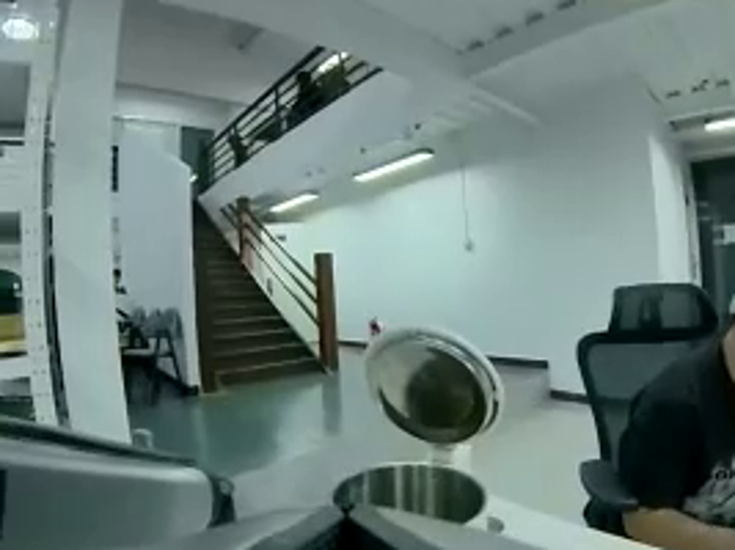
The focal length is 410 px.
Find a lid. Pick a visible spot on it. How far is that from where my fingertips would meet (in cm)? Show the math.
Where the fingertips would meet: at (327, 504), depth ≈ 10.7 cm
Lid: at (436, 386), depth ≈ 35.4 cm
Forward = object depth − fingertip depth = 35.4 − 10.7 = 24.7 cm
Right of the fingertips ≈ 7.9 cm
Down from the fingertips ≈ 1.4 cm
Distance = √(forward² + right² + down²) = √(24.7² + 7.9² + 1.4²) = 26.0 cm
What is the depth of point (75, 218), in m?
1.33
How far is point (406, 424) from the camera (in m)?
0.39
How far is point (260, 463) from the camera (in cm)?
235.9
